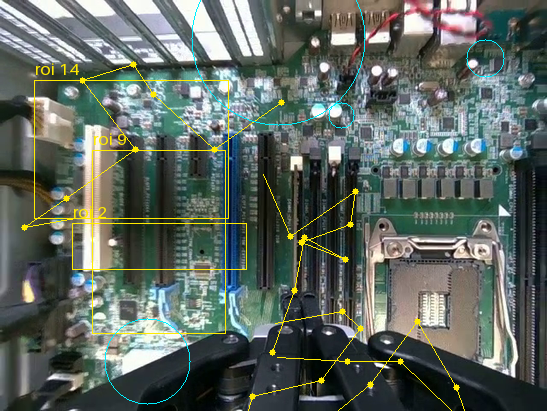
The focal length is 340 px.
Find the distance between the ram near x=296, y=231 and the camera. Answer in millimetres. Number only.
193

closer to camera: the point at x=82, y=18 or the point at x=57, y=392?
point at x=82, y=18

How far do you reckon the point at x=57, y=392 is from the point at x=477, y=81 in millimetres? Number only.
304

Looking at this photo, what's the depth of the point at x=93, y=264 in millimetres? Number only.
195

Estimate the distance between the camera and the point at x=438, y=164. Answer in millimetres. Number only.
190

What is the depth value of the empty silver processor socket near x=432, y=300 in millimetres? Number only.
189

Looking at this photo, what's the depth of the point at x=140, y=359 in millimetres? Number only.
201

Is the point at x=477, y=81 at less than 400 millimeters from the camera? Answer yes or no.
yes

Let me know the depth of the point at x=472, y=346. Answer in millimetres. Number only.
186

